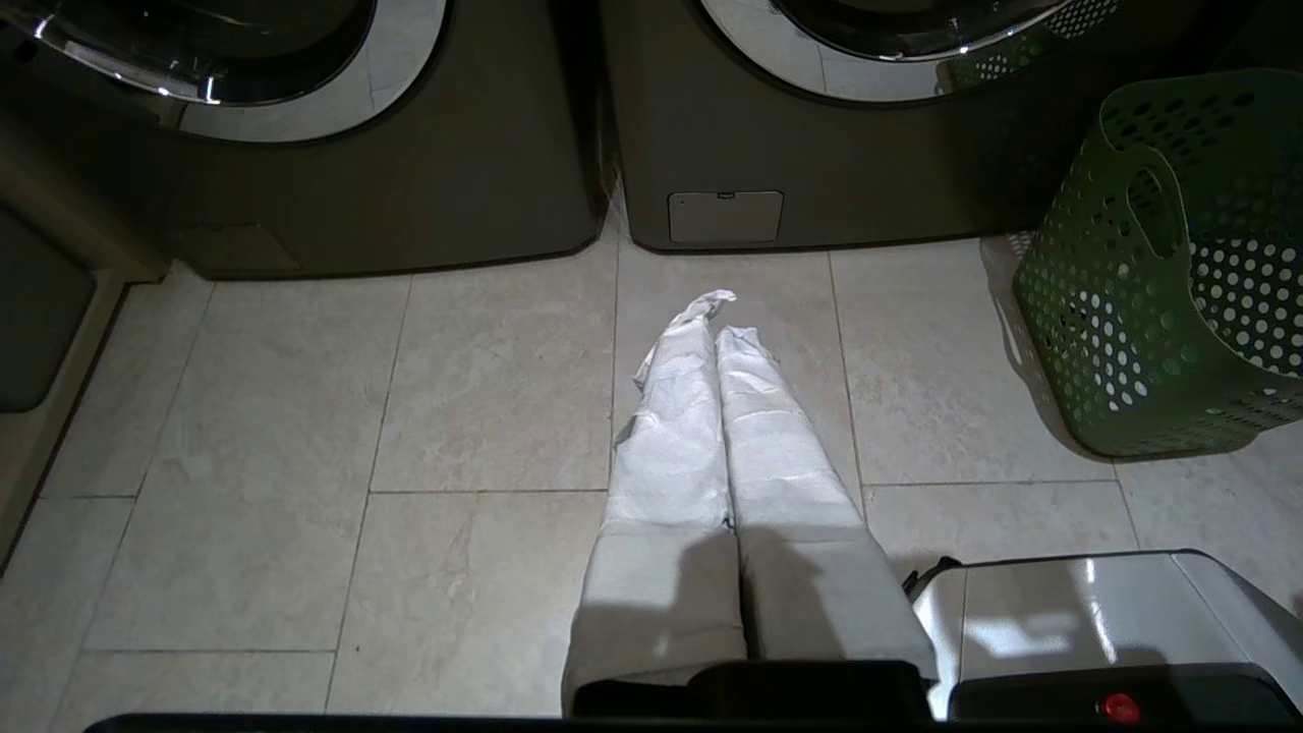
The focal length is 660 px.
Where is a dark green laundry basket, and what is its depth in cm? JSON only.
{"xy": [1160, 271], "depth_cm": 67.0}
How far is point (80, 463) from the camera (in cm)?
99.4
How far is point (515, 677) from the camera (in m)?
0.82
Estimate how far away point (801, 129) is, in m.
0.84
